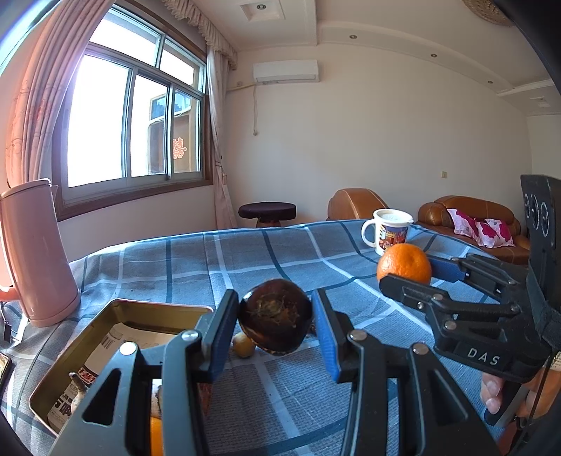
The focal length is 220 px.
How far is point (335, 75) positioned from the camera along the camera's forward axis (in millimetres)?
1996

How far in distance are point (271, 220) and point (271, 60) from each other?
2124 millimetres

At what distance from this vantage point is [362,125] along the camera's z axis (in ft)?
7.05

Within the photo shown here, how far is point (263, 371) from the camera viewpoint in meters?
0.19

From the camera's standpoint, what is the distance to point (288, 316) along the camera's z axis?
10.9 centimetres

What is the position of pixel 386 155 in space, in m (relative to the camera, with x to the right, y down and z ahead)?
(1.360, -1.031, 2.207)

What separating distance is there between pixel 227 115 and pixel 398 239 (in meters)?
2.65

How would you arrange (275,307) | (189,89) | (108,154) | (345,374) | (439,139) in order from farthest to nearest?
1. (439,139)
2. (189,89)
3. (108,154)
4. (275,307)
5. (345,374)

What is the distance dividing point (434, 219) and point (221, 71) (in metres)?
3.03

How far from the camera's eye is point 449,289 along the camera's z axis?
29.4 cm

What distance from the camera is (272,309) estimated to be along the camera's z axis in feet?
0.36

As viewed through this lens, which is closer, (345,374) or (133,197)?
(345,374)

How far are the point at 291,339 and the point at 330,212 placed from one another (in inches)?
81.77

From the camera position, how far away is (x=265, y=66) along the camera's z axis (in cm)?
199.4

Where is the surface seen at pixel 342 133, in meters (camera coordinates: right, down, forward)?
(0.807, -1.263, 2.230)

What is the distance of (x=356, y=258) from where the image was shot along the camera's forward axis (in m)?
0.46

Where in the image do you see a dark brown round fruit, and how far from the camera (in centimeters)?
[276, 315], 10.9 centimeters

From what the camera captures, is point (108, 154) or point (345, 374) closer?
point (345, 374)

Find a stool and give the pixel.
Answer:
[267,212]

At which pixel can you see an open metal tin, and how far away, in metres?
(116, 309), 0.216 metres
